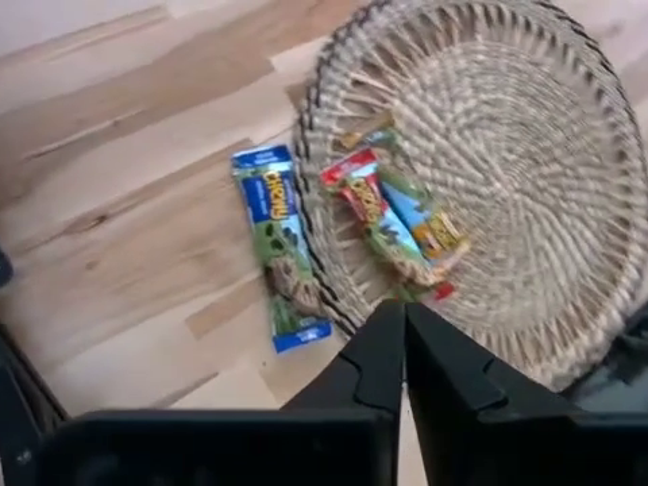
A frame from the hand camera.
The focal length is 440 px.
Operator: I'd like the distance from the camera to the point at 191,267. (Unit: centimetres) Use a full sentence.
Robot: From the lens, the point at 191,267 is about 30cm away.
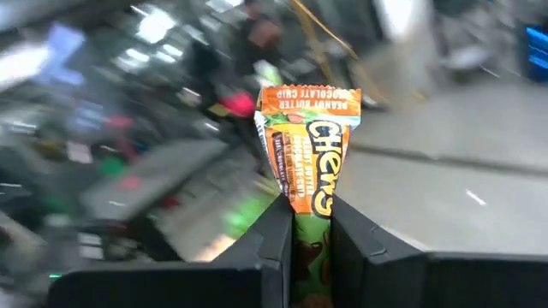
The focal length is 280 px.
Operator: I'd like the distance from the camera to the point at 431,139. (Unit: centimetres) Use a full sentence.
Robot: From the lens, the point at 431,139 is about 217cm away.
